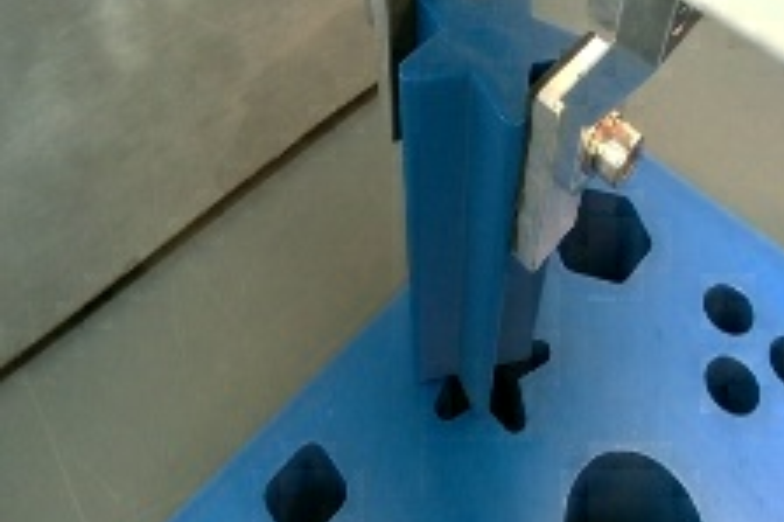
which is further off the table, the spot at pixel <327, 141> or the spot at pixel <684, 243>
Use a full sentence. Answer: The one that's higher is the spot at pixel <684, 243>.
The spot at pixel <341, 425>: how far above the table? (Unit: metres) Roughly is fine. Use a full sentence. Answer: Measured up from the table, the spot at pixel <341, 425> is at 0.05 meters.
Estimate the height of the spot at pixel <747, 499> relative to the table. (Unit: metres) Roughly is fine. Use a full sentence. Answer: Relative to the table, the height of the spot at pixel <747, 499> is 0.05 meters.
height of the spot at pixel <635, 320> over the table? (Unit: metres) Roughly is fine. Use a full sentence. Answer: Measured up from the table, the spot at pixel <635, 320> is at 0.05 meters.
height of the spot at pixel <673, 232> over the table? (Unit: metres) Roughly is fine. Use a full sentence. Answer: The spot at pixel <673, 232> is 0.05 meters above the table.
